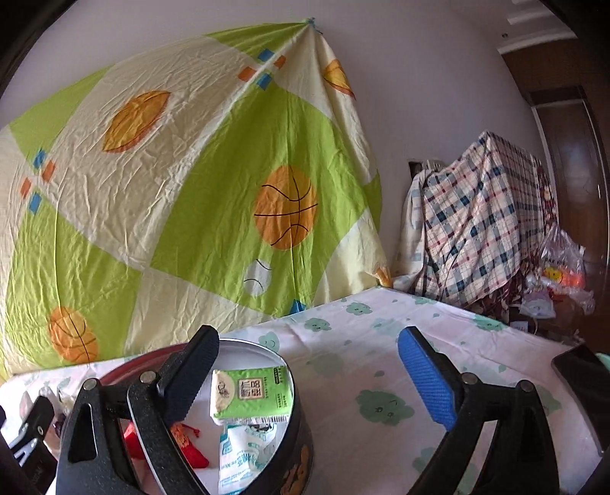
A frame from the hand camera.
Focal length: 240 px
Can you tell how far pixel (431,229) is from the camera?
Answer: 0.535m.
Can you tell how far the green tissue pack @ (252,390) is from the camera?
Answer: 0.170m.
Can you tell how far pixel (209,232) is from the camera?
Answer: 0.412m.
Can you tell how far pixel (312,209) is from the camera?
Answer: 0.473m.
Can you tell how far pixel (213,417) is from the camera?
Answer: 0.147m.
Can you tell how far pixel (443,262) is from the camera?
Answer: 0.531m.
